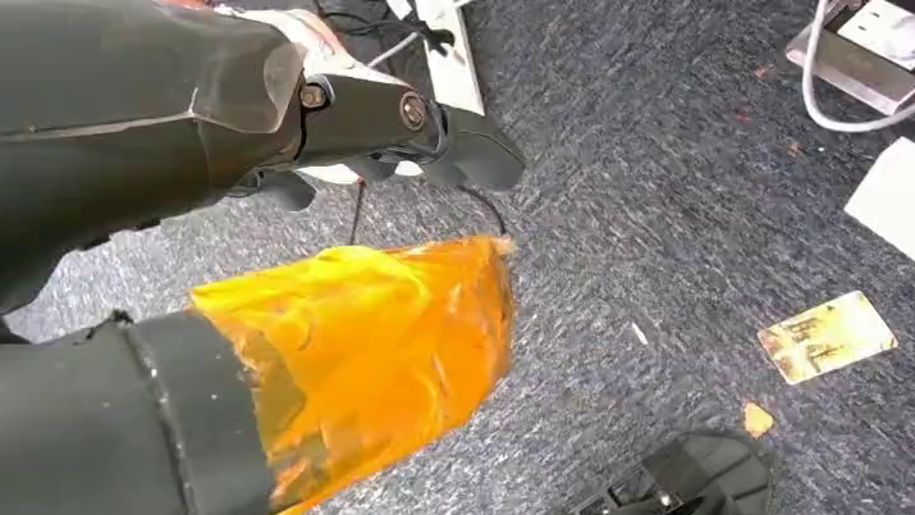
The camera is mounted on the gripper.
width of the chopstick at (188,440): no chopstick in view
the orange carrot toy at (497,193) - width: not in frame
the loose card at (827,337) measured width: 5.4 cm
